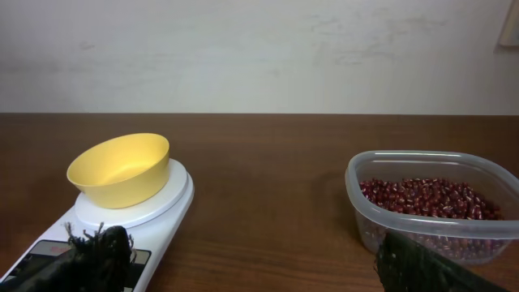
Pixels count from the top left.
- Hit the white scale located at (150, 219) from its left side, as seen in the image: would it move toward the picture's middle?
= yes
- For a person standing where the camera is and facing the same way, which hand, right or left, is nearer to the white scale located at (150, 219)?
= left
